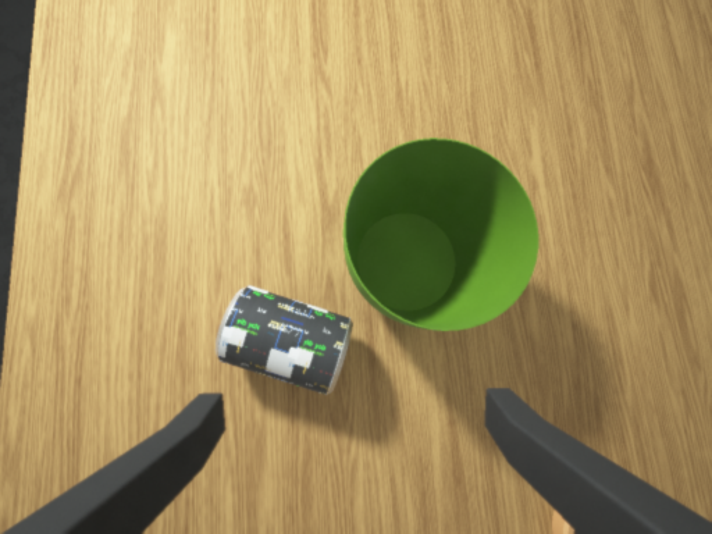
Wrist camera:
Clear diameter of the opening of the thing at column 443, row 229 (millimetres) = 148
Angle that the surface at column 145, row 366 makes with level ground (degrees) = 0
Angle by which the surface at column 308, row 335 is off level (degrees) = 16
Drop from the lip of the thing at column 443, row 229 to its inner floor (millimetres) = 126
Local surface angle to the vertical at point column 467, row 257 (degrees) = 16
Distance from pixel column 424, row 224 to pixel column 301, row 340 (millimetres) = 194
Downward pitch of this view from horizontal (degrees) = 79
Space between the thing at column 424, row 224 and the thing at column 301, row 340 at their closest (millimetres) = 24
